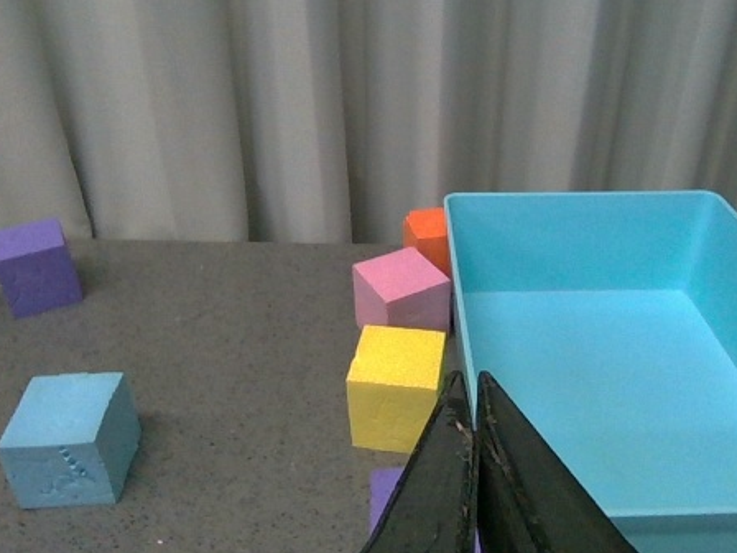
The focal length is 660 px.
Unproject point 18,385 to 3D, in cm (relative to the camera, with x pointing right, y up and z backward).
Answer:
(-27.6, -8.6, -53.3)

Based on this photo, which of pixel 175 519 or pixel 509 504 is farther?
pixel 175 519

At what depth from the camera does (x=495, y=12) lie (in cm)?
62.2

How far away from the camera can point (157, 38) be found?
594 mm

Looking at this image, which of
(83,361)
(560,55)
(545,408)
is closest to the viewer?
(545,408)

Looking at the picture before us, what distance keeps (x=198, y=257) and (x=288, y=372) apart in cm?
21.7

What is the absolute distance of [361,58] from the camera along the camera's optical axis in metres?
0.639

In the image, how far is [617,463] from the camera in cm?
44.1

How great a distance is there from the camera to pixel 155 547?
40.5cm

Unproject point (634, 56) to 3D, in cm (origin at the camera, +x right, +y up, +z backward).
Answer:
(26.4, 21.9, -62.8)

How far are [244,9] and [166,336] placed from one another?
0.310m

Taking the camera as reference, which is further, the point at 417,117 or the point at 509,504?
the point at 417,117

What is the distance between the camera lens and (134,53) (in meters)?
0.610

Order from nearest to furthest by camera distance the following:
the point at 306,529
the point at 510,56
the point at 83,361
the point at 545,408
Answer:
1. the point at 306,529
2. the point at 545,408
3. the point at 83,361
4. the point at 510,56

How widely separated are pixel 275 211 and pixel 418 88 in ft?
0.674

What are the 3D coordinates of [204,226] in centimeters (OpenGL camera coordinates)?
(-17.6, 5.5, -71.3)

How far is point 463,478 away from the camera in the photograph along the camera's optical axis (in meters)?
0.077

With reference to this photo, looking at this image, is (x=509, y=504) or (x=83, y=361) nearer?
(x=509, y=504)

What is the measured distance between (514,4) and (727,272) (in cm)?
31.7

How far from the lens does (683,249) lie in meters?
0.589

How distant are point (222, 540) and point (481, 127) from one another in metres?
0.467

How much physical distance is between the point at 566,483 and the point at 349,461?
0.393 metres

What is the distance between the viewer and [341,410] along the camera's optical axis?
0.496 metres
